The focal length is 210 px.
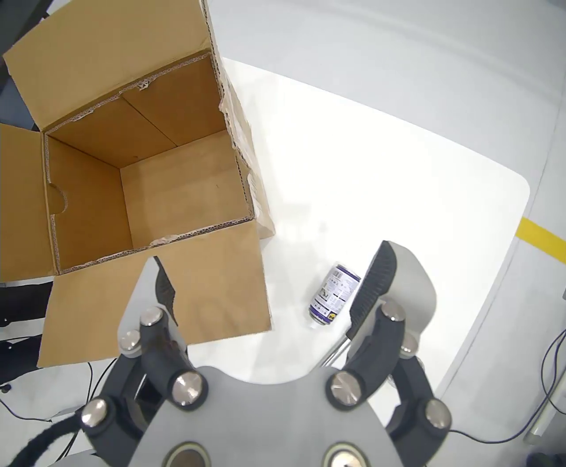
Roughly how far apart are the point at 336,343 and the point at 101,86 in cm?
54.9

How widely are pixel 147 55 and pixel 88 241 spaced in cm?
30.0

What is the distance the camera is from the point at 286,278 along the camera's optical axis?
39.4 cm

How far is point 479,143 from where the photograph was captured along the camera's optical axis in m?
0.868

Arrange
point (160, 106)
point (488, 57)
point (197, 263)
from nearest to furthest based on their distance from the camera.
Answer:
point (197, 263)
point (160, 106)
point (488, 57)

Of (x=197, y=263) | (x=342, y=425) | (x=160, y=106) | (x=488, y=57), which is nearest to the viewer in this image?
(x=342, y=425)

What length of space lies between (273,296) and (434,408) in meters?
0.346

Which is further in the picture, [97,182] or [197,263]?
[97,182]

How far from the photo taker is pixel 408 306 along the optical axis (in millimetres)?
78

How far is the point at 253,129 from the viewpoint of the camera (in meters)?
0.423

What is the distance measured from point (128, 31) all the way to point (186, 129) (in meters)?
0.161

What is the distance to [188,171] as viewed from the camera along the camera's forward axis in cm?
42.4

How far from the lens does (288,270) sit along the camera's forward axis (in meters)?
0.394

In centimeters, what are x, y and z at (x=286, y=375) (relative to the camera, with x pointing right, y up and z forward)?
(1.7, -25.8, 37.8)

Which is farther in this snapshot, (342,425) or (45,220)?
(45,220)

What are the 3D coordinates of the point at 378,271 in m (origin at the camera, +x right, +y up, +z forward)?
(0.044, -0.018, 0.093)

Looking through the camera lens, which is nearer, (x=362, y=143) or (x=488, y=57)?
(x=362, y=143)

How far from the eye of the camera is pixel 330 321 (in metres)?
0.341

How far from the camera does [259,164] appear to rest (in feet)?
1.363

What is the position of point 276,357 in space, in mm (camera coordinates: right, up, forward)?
(-1, -229, 385)

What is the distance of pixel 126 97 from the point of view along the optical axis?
0.303 metres

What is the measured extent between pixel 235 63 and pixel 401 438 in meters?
0.588

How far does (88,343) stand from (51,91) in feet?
1.195
